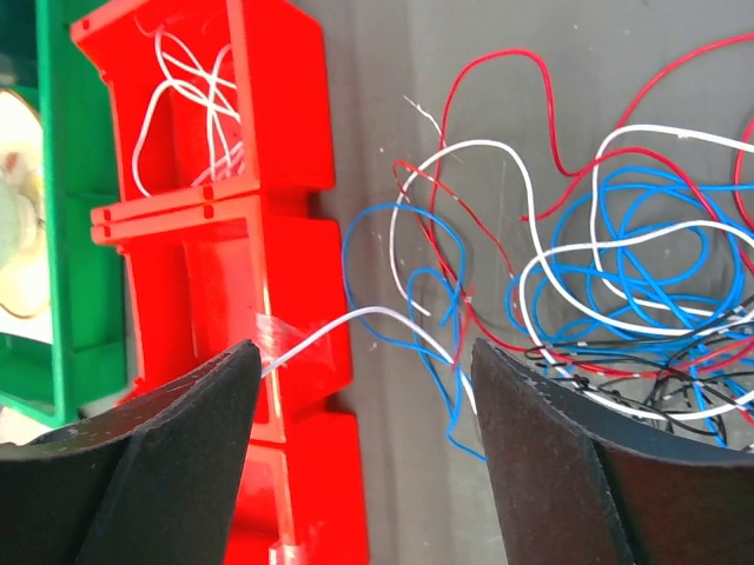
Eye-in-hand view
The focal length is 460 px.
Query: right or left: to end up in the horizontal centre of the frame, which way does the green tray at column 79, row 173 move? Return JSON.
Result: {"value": "right"}
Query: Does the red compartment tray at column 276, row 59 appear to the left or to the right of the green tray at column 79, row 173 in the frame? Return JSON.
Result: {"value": "right"}
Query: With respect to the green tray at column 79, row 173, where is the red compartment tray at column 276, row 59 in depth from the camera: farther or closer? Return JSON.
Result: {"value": "closer"}
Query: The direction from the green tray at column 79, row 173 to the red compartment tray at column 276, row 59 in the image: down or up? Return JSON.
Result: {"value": "up"}
